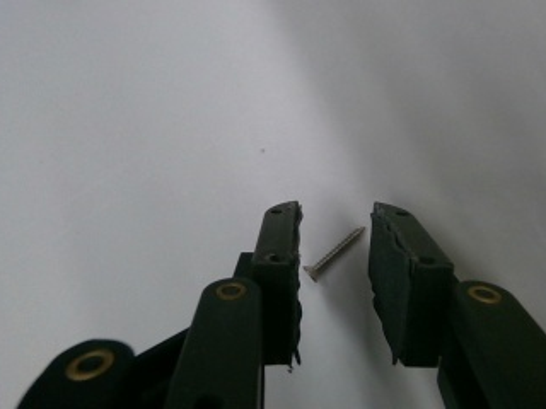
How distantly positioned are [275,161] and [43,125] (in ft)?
0.347

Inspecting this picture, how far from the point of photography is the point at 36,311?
0.147m

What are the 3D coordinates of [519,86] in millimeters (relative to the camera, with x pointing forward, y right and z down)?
(118, 82, -40)

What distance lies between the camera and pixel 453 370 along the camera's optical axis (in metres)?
0.063

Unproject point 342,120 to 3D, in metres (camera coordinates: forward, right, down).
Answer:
(0.131, 0.025, -0.030)

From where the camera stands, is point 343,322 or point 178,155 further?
point 178,155

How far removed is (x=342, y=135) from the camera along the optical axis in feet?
0.427

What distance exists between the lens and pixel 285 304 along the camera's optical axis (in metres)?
0.074

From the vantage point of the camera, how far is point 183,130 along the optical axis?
0.147 metres

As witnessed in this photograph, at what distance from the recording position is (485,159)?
11.6cm

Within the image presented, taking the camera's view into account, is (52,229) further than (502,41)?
Yes

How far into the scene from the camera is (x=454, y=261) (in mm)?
112

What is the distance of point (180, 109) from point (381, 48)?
8.1 centimetres

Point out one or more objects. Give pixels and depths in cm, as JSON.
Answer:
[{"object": "small metal screw", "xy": [333, 253], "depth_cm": 12.2}]

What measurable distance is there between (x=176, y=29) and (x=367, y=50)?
0.081 m

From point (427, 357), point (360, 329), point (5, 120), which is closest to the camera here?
point (427, 357)

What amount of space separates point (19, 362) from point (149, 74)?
0.122 meters

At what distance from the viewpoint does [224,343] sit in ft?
0.190
